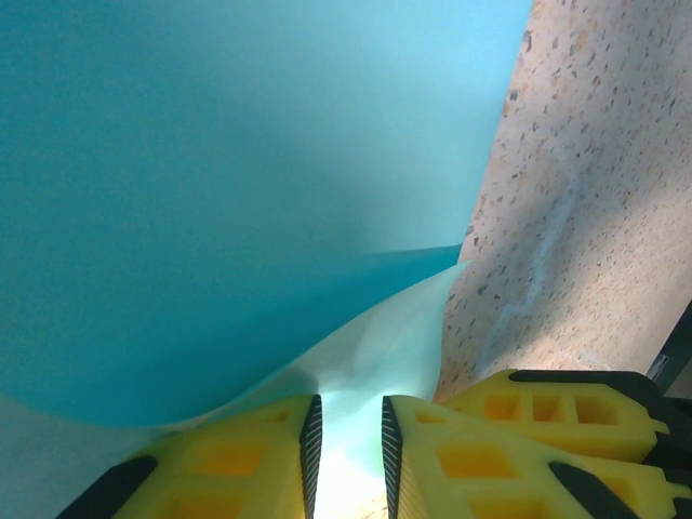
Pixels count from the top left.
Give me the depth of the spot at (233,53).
2.0 inches
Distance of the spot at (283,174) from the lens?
2.5 inches
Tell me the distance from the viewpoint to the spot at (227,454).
2.7 inches
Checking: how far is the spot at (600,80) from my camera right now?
4.4 inches
